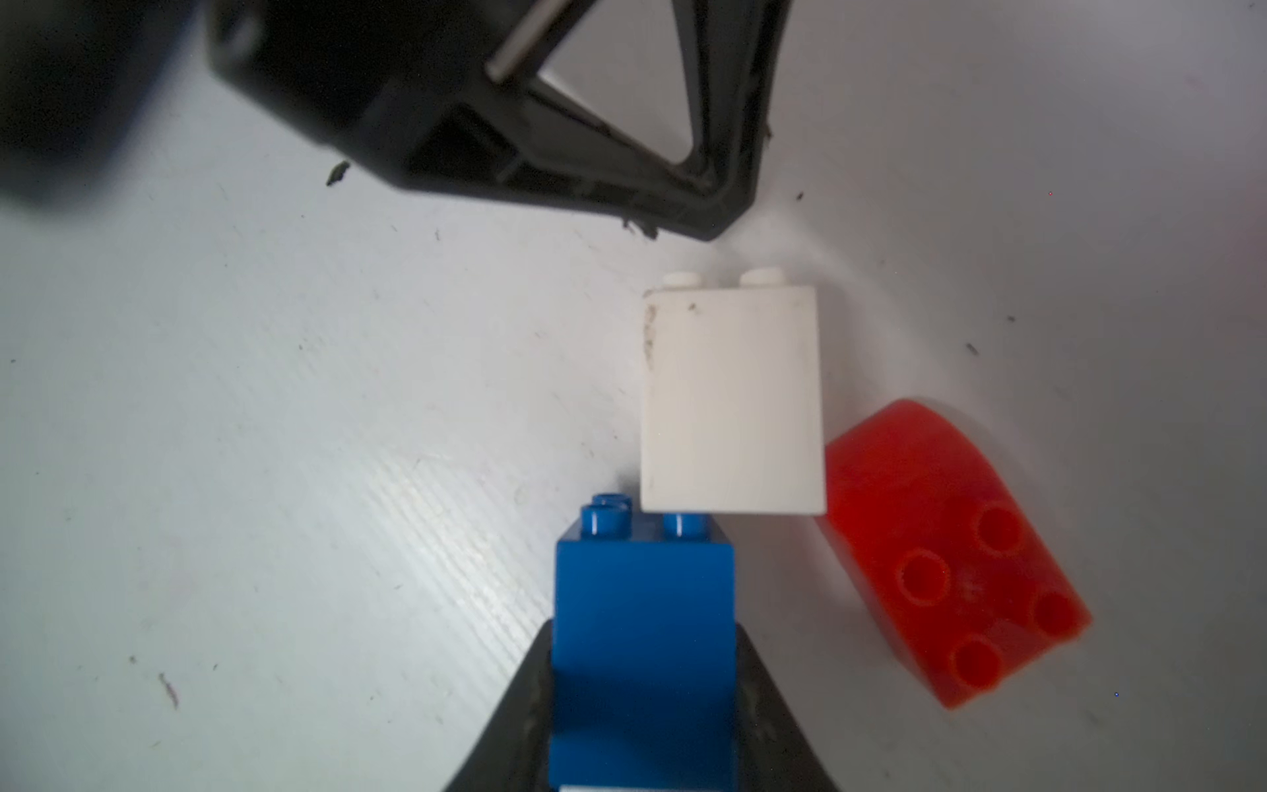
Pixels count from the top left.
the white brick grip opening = 0.03 meters.
